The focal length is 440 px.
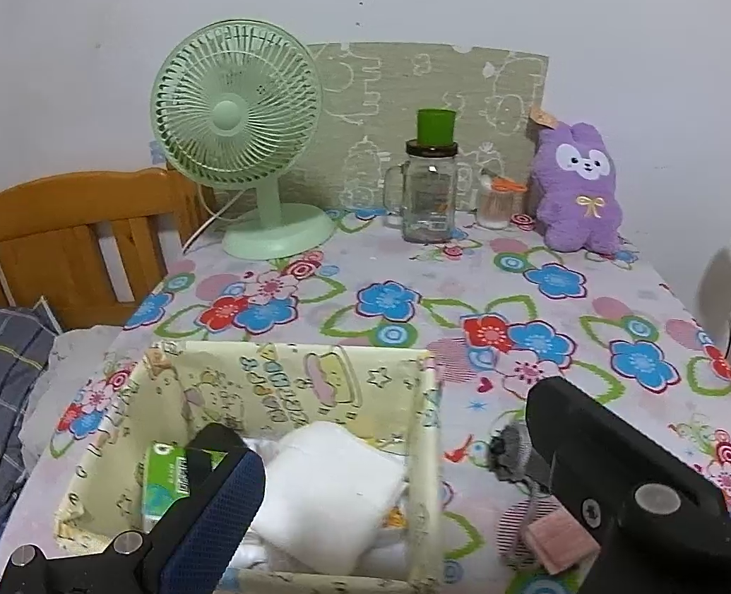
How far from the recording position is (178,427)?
0.29 meters

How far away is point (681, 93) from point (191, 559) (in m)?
0.87

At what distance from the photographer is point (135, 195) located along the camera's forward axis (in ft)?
2.36

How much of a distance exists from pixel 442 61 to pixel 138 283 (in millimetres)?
715

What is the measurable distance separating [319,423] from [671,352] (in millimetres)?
383

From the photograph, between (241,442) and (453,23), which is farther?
(453,23)

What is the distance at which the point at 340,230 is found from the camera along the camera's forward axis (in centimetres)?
67.3

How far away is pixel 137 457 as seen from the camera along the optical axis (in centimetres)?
24.0

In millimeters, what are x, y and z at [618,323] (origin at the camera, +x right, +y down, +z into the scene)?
(287, 28, 437)

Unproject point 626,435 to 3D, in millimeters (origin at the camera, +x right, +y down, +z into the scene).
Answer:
(46, 25, 65)

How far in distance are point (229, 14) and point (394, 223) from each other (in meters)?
0.46

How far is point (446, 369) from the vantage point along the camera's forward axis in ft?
1.29

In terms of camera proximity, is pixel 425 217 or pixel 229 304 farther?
pixel 425 217

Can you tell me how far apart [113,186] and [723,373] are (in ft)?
3.25

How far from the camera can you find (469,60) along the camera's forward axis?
603mm

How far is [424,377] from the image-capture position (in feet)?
0.81

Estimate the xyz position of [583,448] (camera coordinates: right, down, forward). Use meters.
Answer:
(0.041, 0.029, 0.071)

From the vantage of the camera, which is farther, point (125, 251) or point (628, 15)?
point (125, 251)

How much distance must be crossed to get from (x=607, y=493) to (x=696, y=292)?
98.8 centimetres

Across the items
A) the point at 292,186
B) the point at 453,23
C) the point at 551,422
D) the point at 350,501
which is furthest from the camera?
the point at 292,186

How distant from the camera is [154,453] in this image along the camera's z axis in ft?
0.75

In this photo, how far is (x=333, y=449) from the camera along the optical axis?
24.3 centimetres

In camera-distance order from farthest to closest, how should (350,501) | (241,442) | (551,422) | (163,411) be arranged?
(241,442) > (163,411) > (350,501) > (551,422)
